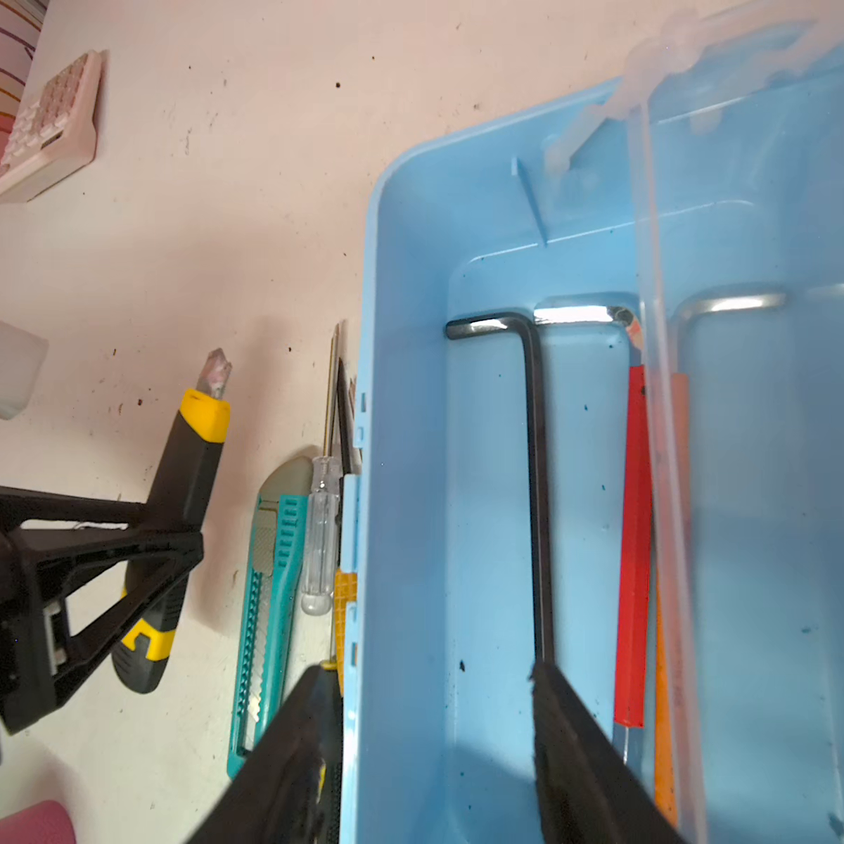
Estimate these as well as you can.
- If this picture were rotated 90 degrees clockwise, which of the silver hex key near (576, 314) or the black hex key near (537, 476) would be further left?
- The black hex key
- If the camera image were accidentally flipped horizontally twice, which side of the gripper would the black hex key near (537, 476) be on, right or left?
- Right
